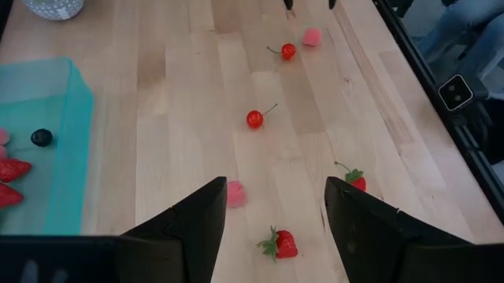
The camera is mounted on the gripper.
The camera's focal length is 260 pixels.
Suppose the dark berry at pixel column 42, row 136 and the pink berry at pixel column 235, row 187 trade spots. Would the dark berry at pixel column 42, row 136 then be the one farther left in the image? no
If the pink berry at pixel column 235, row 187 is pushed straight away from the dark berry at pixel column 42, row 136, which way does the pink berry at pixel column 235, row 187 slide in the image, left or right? right
